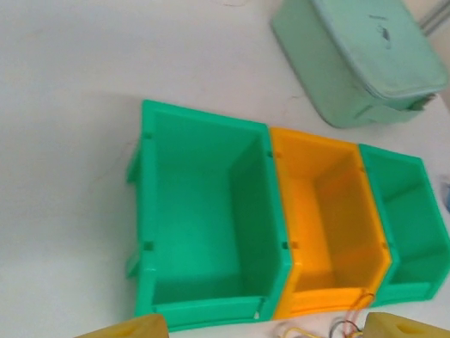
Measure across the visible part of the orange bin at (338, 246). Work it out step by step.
Real span ≈ 17.9 cm
Opposite edges: (329, 139), (332, 309)
Span in the image = √((332 − 329)² + (309 − 139)²) = 170 px
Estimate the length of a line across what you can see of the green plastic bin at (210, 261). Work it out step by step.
Real span ≈ 18.0 cm
Opposite edges: (209, 113), (209, 325)
Span in the image = 325 − 113 = 212 px
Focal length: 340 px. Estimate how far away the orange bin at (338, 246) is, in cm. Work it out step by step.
Distance from the camera = focal length × real span ÷ span in the image = 340 × 17.9 ÷ 170 = 35.8 cm
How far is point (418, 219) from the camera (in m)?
0.426
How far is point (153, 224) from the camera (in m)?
0.237
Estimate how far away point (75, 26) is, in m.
0.356
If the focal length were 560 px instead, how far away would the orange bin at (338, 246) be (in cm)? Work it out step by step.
Distance from the camera = focal length × real span ÷ span in the image = 560 × 17.9 ÷ 170 = 59.0 cm
